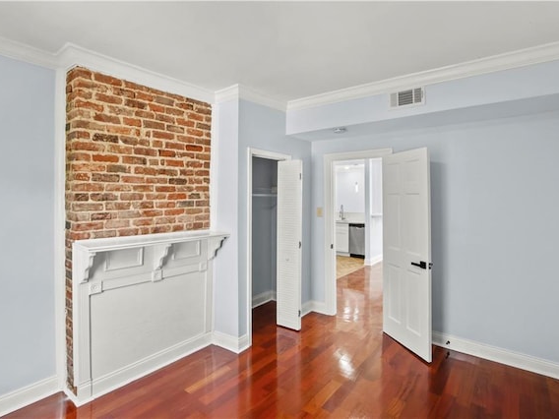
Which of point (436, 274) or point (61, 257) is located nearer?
point (61, 257)

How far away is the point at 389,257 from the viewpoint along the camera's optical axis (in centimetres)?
379

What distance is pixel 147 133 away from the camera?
287 centimetres

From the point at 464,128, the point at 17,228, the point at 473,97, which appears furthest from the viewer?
the point at 464,128

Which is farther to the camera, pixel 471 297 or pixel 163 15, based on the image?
pixel 471 297

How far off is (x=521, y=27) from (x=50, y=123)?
3376 millimetres

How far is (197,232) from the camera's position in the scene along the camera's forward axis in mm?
3207

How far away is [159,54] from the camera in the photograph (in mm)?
2522

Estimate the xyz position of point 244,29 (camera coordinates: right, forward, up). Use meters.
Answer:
(-0.23, 2.16, 1.18)

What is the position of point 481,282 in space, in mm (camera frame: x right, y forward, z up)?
(1984, 3307, -721)

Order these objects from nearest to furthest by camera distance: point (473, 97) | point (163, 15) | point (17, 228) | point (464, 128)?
1. point (163, 15)
2. point (17, 228)
3. point (473, 97)
4. point (464, 128)

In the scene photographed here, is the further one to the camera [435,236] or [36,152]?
[435,236]

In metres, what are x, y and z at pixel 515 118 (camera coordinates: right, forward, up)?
(2.17, 3.11, 0.84)

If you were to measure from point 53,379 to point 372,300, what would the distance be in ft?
13.2

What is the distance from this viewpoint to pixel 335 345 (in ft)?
11.4

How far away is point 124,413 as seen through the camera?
233 cm

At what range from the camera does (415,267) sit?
3.31 m

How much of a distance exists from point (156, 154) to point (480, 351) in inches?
143

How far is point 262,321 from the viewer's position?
4132 millimetres

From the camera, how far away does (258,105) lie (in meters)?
3.53

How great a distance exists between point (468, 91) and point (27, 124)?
3489 millimetres

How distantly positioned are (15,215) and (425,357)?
11.9 ft

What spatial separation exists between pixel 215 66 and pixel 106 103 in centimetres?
92
